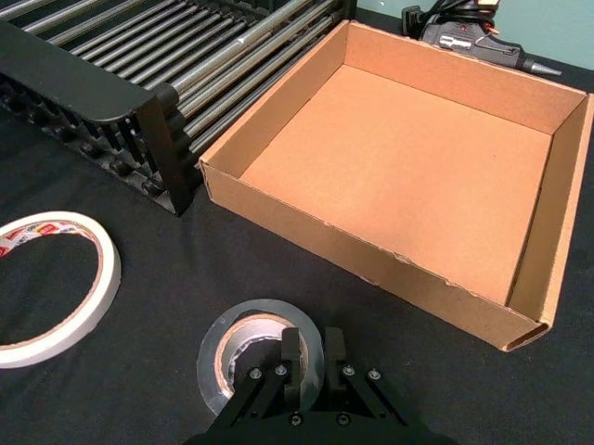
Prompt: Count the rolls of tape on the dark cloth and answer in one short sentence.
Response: There are two rolls of tape.

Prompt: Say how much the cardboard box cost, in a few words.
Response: Can't tell from the photo.

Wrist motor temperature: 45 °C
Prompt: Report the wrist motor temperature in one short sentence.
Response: The wrist motor temperature is 45 °C.

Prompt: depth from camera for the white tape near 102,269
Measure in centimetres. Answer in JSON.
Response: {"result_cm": 20.6}

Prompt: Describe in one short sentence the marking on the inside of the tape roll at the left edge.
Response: The inner core has red and white printing on it.

